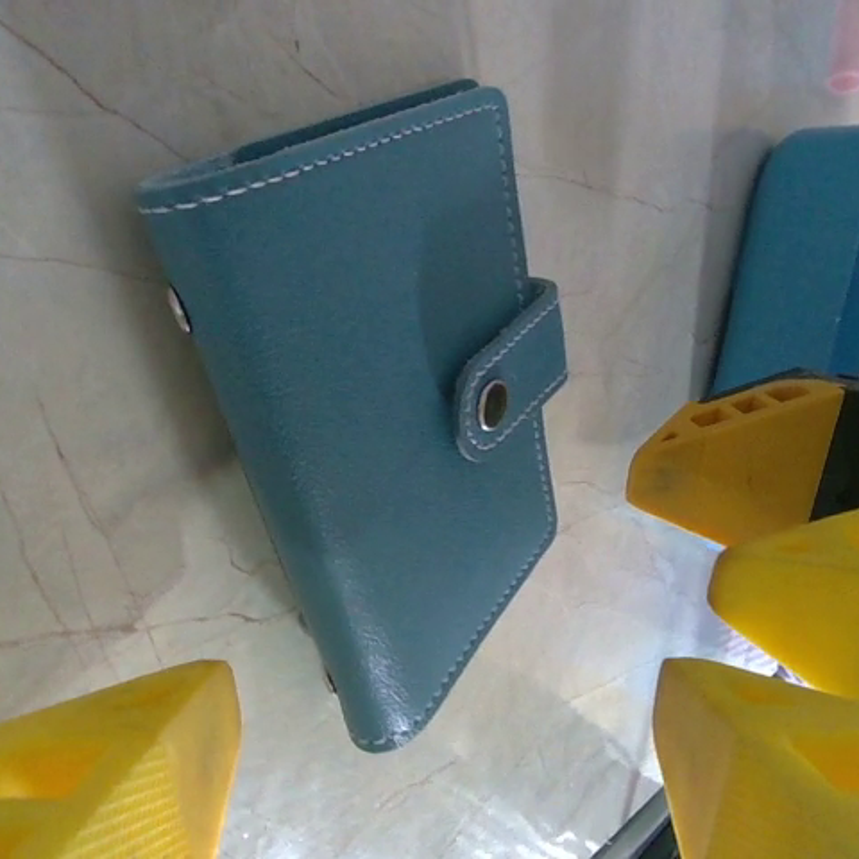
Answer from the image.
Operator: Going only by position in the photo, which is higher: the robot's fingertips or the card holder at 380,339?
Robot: the card holder at 380,339
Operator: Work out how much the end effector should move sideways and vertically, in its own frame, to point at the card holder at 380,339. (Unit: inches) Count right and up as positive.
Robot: [-0.4, 1.5]
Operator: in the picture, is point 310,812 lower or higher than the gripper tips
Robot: lower
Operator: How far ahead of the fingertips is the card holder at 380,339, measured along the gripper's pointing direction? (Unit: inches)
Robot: 1.4
